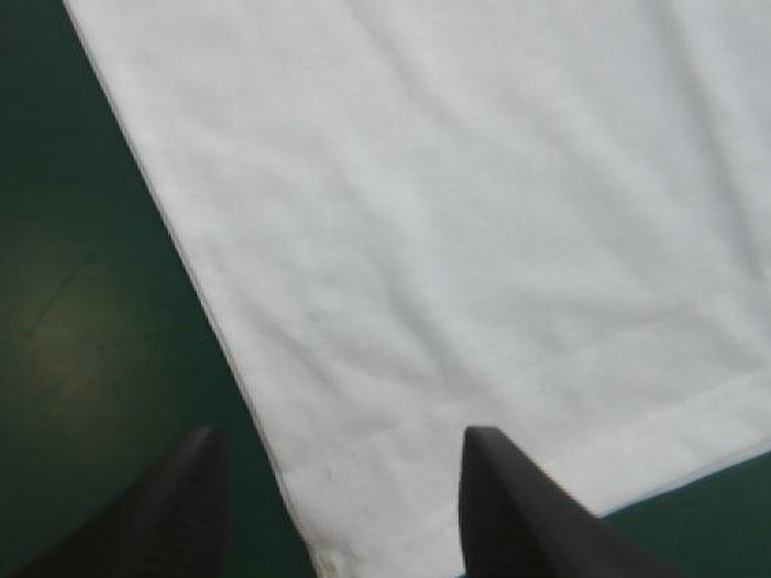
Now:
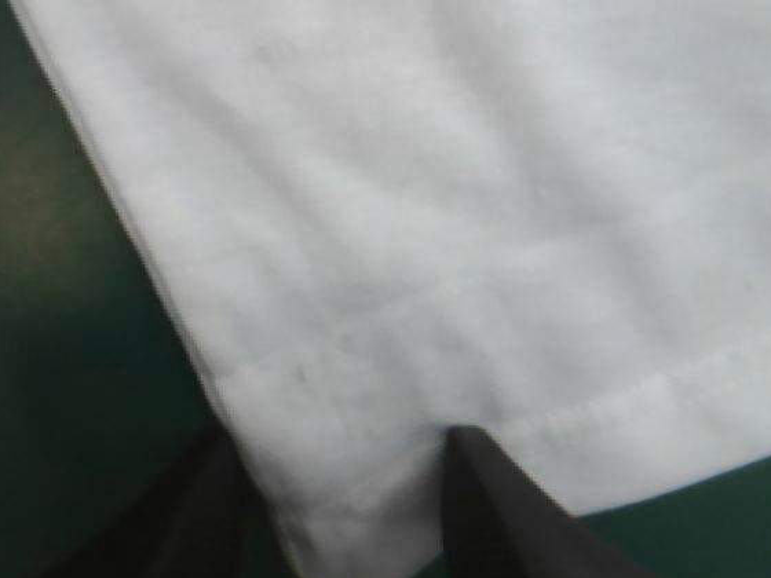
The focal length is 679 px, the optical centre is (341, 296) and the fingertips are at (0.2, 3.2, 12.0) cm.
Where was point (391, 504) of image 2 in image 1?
[379, 554]
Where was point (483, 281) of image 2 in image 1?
[424, 421]
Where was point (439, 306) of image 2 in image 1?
[402, 434]
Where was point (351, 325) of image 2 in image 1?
[356, 446]
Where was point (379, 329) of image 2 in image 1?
[370, 448]
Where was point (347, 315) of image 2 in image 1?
[354, 441]
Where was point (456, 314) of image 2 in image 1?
[411, 439]
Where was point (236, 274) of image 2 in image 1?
[296, 419]
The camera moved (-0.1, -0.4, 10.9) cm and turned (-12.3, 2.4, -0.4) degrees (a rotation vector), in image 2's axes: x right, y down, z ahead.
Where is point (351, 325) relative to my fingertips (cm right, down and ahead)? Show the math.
Same point in image 1: (356, 446)
Lens distortion: small
With the camera's turn undone = (356, 446) rotated by (12.3, -2.4, 0.4) degrees = (327, 298)
Disparity in y = 298 - 325 = -27 px
Pixels from centre = 298 - 296 = 2 px
Depth = (focal length · move down - pixels from centre · move ahead) / disparity = (679 · (-0.4) - 2 · 10.9) / (-27) = (-271.6 - 21.8) / (-27) = -293.4 / (-27) = 10.9 cm
Right of the camera = (x - centre x) · depth / focal length = (351 - 341) · 10.9 / 679 = 0.2 cm
Down from the camera = (y - centre y) · depth / focal length = (325 - 296) · 10.9 / 679 = 0.5 cm
From the fingertips = (right, down, depth) - fingertips = (0.2, 0.5, 10.9) - (0.2, 3.2, 12.0) = (0.0, -2.7, -1.1) cm
Between the fingers? no
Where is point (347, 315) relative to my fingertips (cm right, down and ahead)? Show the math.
Same point in image 1: (354, 441)
Lens distortion: too large to triangulate
Estimated depth ≈ 10.9 cm
Right of the camera = (x - centre x) · depth / focal length = (347 - 341) · 10.9 / 679 = 0.1 cm
Down from the camera = (y - centre y) · depth / focal length = (315 - 296) · 10.9 / 679 = 0.3 cm
From the fingertips = (right, down, depth) - fingertips = (0.1, 0.3, 10.9) - (0.2, 3.2, 12.0) = (-0.1, -2.9, -1.1) cm
Between the fingers? no
